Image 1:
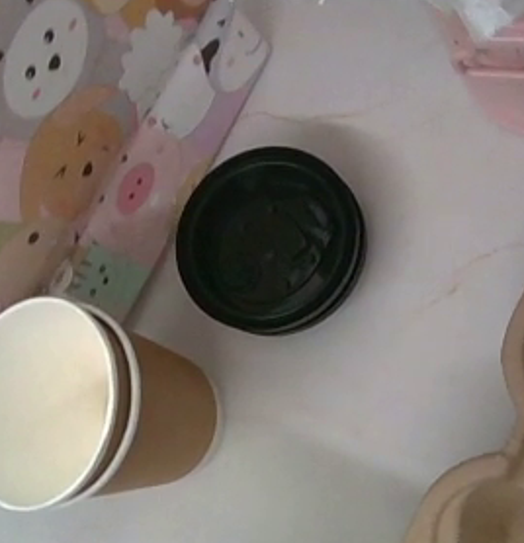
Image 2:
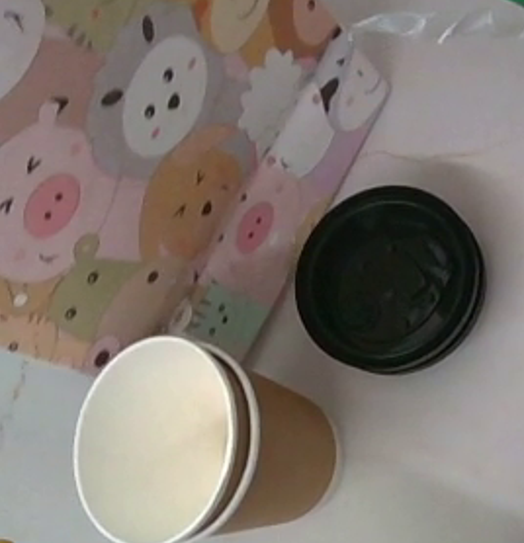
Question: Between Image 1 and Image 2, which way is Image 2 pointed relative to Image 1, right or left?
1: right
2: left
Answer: 2

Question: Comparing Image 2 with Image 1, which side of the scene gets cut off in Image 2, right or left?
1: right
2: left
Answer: 1

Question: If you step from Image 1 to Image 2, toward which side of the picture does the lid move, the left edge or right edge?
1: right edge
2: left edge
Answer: 1

